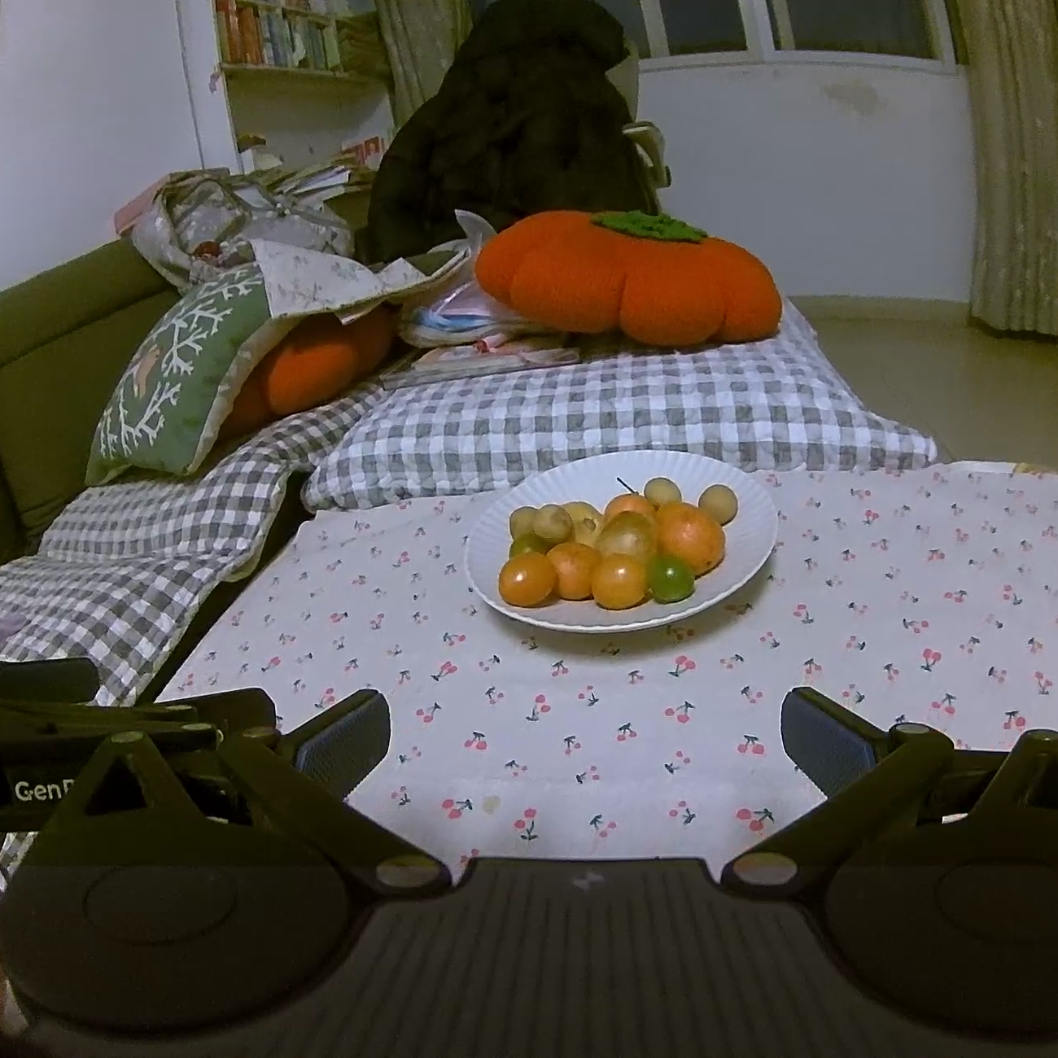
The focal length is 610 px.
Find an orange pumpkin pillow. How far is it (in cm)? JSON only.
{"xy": [631, 277], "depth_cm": 57.3}
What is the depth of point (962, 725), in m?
0.27
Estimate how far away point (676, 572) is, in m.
0.34
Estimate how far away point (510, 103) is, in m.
1.08
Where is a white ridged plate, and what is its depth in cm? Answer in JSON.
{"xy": [754, 530], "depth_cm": 38.5}
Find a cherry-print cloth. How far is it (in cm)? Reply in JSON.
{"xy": [957, 619], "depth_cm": 33.2}
